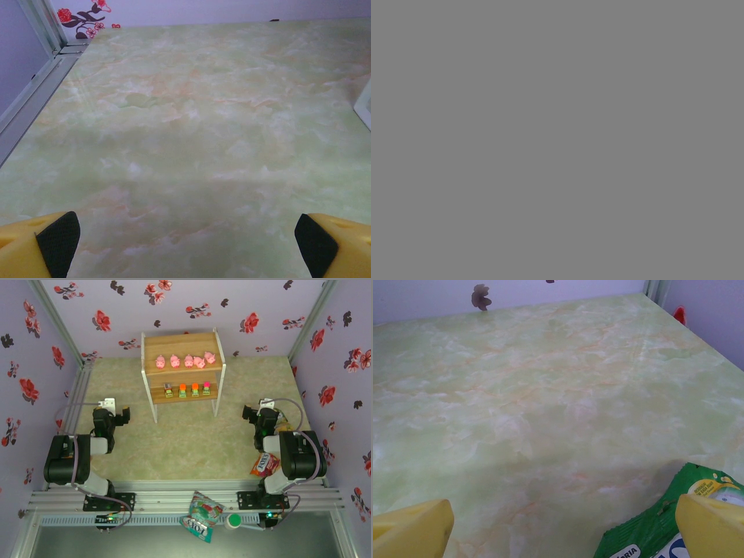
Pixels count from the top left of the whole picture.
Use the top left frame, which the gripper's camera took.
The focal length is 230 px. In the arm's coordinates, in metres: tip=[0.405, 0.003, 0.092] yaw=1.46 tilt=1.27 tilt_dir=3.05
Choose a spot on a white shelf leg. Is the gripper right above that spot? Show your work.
White shelf leg: at (364, 104)
Where the gripper would land: (195, 263)
Error right in the picture ≈ 0.178 m
Error up in the picture ≈ 0.146 m
Picture right, in the arm's axes = (cos(yaw), sin(yaw)) = (cos(1.46), sin(1.46)) = (0.111, 0.994)
Picture up, in the arm's axes = (-sin(yaw), cos(yaw)) = (-0.994, 0.111)
Move = error right · picture right + error up · picture up = 0.178 · (0.111, 0.994) + 0.146 · (-0.994, 0.111) = (-0.125, 0.193) m
Goal = tip + move = (0.405, 0.003) + (-0.125, 0.193) = (0.280, 0.196) m
Distance to move = √((-0.125)² + 0.193²) = 0.230 m
Lined up (within 0.02 m)? 0.230 ≥ 0.02, so no
